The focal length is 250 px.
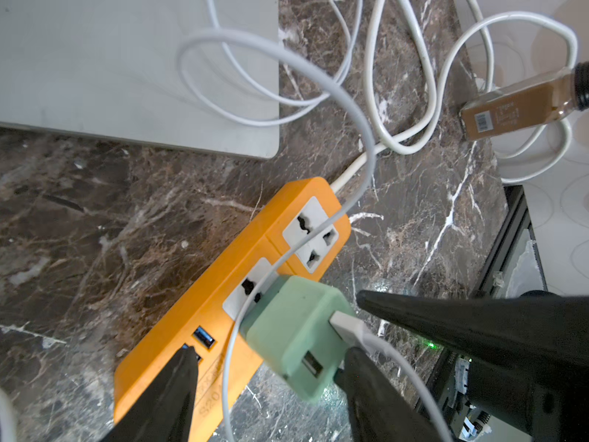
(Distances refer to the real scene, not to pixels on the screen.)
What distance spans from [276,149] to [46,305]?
145 mm

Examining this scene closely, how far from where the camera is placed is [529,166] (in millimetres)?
433

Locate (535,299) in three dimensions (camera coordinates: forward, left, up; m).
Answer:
(0.088, -0.076, -0.023)

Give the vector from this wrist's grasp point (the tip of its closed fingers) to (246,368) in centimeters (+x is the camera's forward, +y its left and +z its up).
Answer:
(3.5, 1.6, -2.3)

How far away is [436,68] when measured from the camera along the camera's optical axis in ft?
1.01

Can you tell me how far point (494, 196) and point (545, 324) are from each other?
399 millimetres

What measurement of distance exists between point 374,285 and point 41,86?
0.851 feet

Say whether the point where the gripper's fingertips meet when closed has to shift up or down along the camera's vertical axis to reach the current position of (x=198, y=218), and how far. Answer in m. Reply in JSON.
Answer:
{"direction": "up", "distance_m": 0.052}

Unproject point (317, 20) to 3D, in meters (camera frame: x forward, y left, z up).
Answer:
(0.202, -0.017, 0.151)

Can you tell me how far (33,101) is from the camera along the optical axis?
92 millimetres

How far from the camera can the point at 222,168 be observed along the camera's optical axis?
15.4 cm

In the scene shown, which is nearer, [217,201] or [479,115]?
[217,201]

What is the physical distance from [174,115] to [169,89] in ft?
0.04

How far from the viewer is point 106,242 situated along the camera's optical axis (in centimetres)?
11.7

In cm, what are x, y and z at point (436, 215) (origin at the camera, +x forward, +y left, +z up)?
(30.9, -16.2, 0.6)

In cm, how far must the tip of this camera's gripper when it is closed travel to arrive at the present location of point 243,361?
4.3

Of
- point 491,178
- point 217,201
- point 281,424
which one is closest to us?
point 217,201

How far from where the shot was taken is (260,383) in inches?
6.67

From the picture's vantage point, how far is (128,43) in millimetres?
112

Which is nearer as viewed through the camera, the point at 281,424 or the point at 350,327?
the point at 350,327

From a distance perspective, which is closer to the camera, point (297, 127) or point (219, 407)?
point (219, 407)

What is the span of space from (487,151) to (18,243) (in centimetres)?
50.9

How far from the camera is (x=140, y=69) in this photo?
0.377 feet

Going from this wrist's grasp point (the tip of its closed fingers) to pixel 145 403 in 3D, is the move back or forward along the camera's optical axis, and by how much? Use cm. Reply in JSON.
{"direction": "back", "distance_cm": 3.3}

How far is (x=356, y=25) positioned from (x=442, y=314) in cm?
23.5

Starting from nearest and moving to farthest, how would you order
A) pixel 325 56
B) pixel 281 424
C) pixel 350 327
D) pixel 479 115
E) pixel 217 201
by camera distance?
pixel 350 327, pixel 217 201, pixel 281 424, pixel 325 56, pixel 479 115

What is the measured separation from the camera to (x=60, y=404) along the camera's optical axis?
10.6cm
